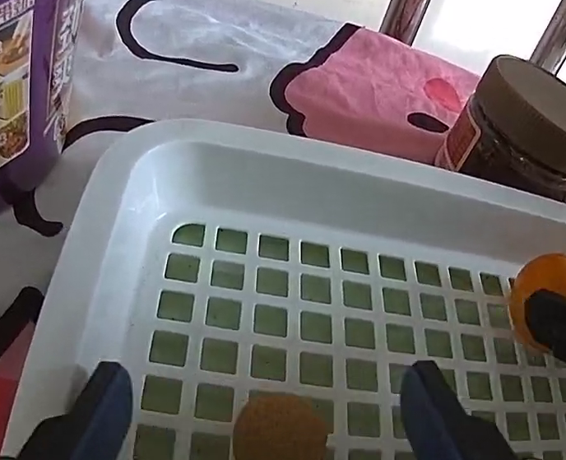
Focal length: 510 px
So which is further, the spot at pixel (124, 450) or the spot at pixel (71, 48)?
spot at pixel (71, 48)
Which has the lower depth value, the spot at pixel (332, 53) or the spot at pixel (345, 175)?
spot at pixel (345, 175)
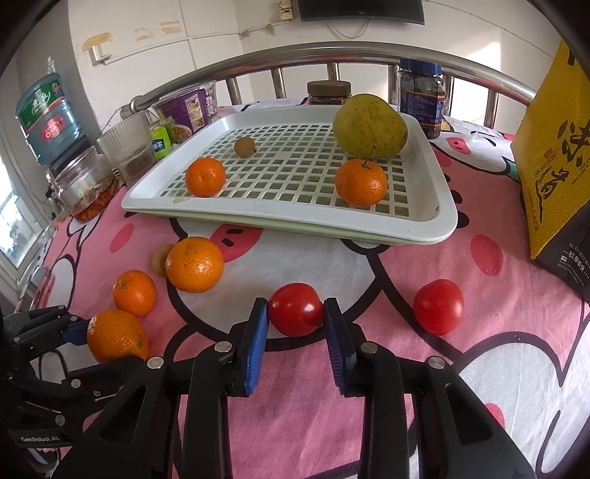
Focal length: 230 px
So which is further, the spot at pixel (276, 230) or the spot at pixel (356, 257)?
spot at pixel (276, 230)
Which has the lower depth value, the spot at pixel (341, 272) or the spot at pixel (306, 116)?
spot at pixel (341, 272)
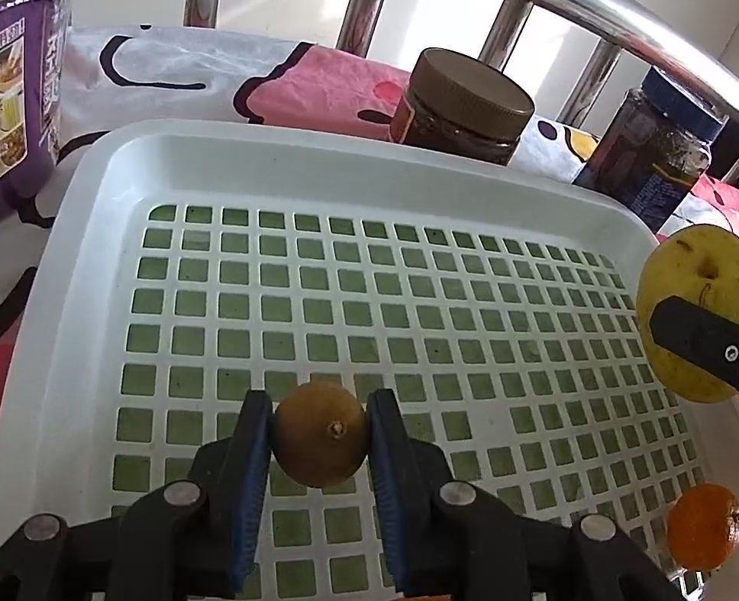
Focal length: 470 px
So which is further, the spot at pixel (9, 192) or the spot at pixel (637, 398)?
spot at pixel (637, 398)
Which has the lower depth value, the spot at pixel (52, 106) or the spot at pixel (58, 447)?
spot at pixel (58, 447)
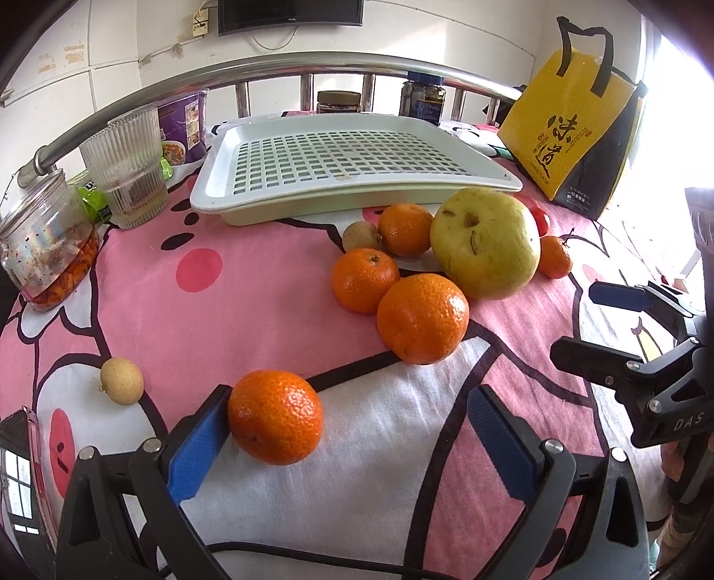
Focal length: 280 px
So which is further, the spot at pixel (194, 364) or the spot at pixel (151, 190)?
spot at pixel (151, 190)
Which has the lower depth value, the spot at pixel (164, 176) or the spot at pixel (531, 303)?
spot at pixel (531, 303)
